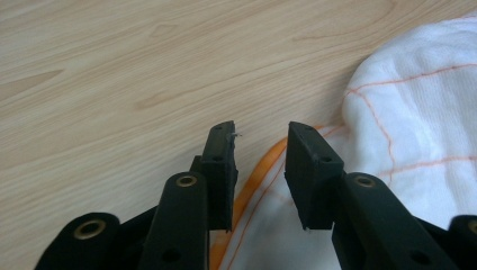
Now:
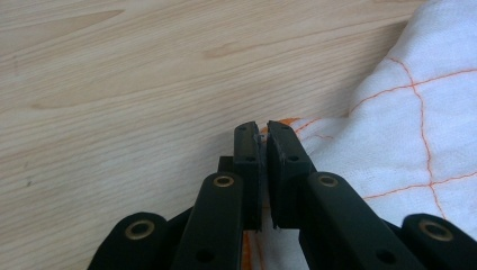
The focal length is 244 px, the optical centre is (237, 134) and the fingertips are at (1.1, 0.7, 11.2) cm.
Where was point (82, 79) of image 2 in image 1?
[20, 141]
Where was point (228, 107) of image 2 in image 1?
[156, 155]
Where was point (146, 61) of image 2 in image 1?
[82, 117]
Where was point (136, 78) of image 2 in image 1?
[71, 135]
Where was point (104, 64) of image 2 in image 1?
[41, 124]
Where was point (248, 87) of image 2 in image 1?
[175, 133]
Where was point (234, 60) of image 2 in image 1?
[163, 108]
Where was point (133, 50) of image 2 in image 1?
[70, 107]
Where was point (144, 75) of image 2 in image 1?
[79, 132]
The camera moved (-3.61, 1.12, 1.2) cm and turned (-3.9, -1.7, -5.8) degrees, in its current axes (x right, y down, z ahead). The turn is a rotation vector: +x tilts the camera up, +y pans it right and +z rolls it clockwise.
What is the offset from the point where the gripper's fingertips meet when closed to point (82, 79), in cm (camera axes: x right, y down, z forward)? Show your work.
In image 1: (20, 141)
Lens distortion: small
Without the rotation = (20, 141) rotated by (3.9, 1.7, 5.8) degrees = (33, 103)
Disparity in x = 33 - 82 = -49 px
Pixels from centre = 33 - 237 = -204 px
Depth = (focal length * move right - pixels from centre * move ahead) / disparity = (244 * (-3.61) - (-204) * 1.2) / (-49) = (-880.84 - (-244.8)) / (-49) = -636.04 / (-49) = 13.0 cm
Right of the camera = (x - centre x) * depth / focal length = (82 - 237) * 13.0 / 244 = -8.3 cm
Down from the camera = (y - centre y) * depth / focal length = (79 - 134) * 13.0 / 244 = -2.9 cm
From the fingertips = (right, down, depth) - fingertips = (-8.3, -2.9, 13.0) - (1.1, 0.7, 11.2) = (-9.4, -3.6, 1.8) cm
Between the fingers? no
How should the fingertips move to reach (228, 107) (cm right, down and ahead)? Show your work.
In image 1: (156, 155)
Lens distortion: small
Without the rotation = (156, 155) rotated by (3.9, 1.7, 5.8) degrees = (163, 130)
Disparity in x = 163 - 228 = -65 px
Pixels from centre = 163 - 237 = -74 px
Depth = (focal length * move right - pixels from centre * move ahead) / disparity = (244 * (-3.61) - (-74) * 1.2) / (-65) = (-880.84 - (-88.8)) / (-65) = -792.04 / (-65) = 12.2 cm
Right of the camera = (x - centre x) * depth / focal length = (228 - 237) * 12.2 / 244 = -0.5 cm
Down from the camera = (y - centre y) * depth / focal length = (107 - 134) * 12.2 / 244 = -1.3 cm
From the fingertips = (right, down, depth) - fingertips = (-0.5, -1.3, 12.2) - (1.1, 0.7, 11.2) = (-1.6, -2.0, 1.0) cm
Between the fingers? no
